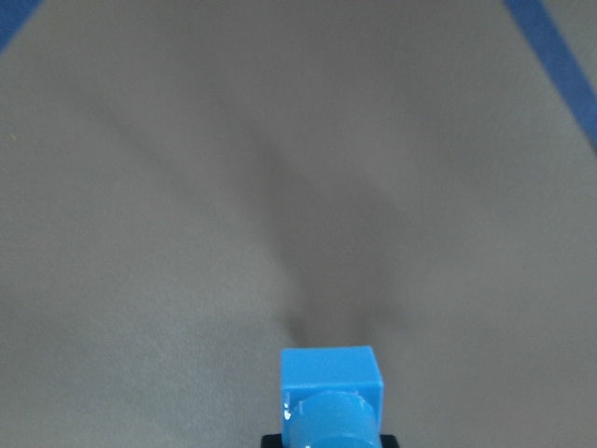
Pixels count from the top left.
> Camera-to-point (354, 268) range?
Depth: 0.166m.
> Length of the straight line joining point (444, 139) and point (159, 124)?
Roughly 0.098m.
> i need the depth for point (519, 91)
About 0.150m from the camera.
> Give me the direct distance from point (69, 63) to point (354, 268).
approx 0.120m
